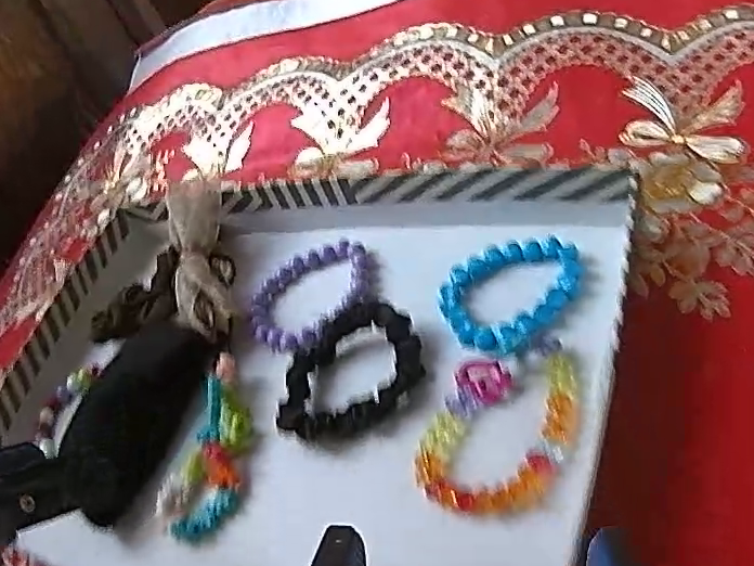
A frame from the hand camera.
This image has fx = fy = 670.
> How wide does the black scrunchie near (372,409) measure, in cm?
7.0 cm
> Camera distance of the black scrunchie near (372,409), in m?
0.273 m
